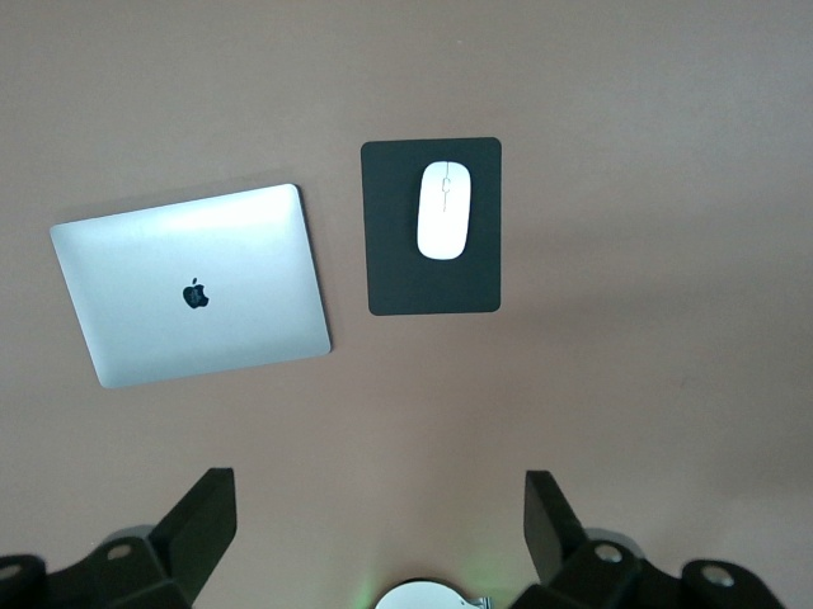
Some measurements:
How far away does the mouse at pixel (445, 206) sit from the point where this was shot? I need it in cm.
Answer:
56.7
In the image from the wrist camera, what shift lines the gripper up on the mouse at pixel (445, 206)? I need it in cm. Use signs: + is right and down.
Answer:
+4.9, -14.6
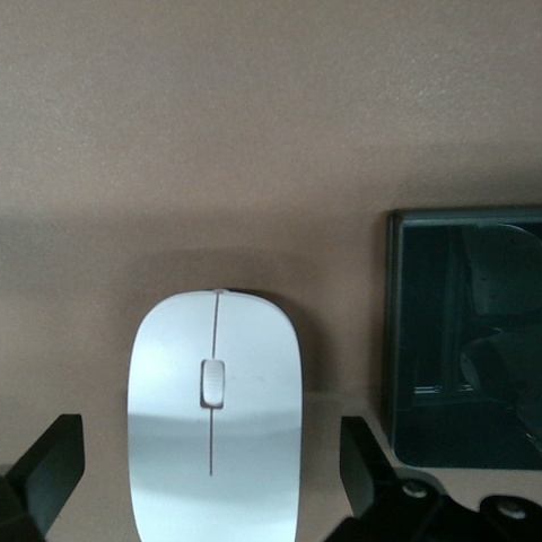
How far away does the mouse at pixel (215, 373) sit from the point where this was shot? I need it in cm.
Answer:
13.5
In the image from the wrist camera, what shift lines the gripper up on the mouse? I need it in cm. Use signs: + is right and down.
Answer:
+0.3, -3.5
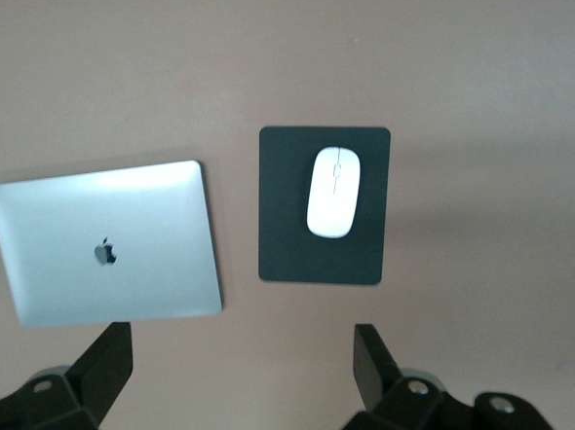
How far away does the mouse sit from the point where this was shot? I need it in cm.
Answer:
46.5
In the image from the wrist camera, what shift lines the gripper up on the mouse? I need it in cm. Positive means right and down.
Answer:
+9.3, -4.1
